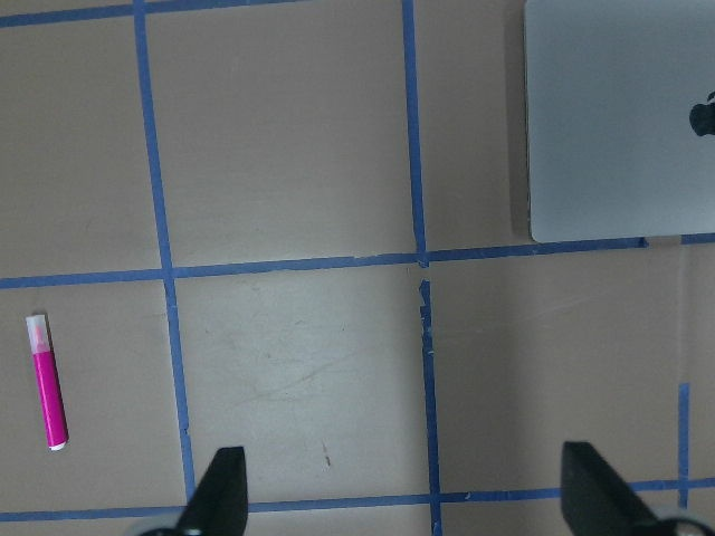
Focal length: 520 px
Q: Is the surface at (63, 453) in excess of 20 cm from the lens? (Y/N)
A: Y
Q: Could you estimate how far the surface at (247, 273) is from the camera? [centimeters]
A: around 48.9 cm
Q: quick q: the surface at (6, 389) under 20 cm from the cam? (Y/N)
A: N
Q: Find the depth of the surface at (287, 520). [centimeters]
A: around 51.8 cm
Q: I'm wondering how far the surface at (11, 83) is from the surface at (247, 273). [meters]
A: around 0.276 m
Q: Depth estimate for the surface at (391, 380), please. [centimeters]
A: around 49.8 cm
